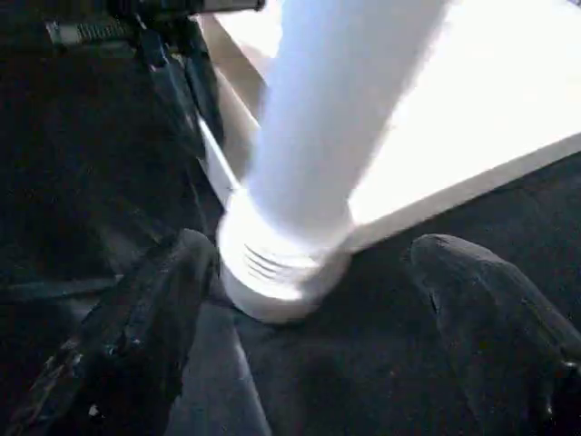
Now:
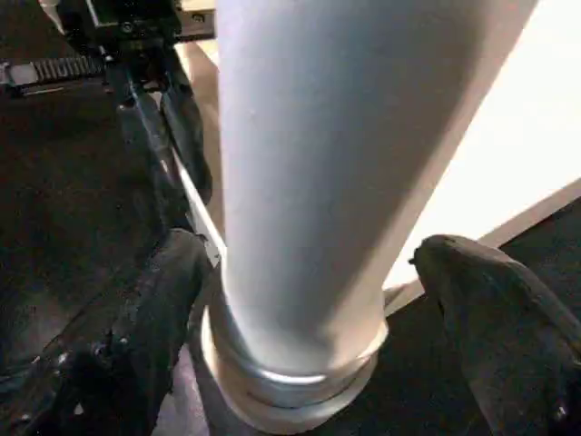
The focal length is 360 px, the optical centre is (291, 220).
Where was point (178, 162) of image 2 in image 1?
[198, 114]
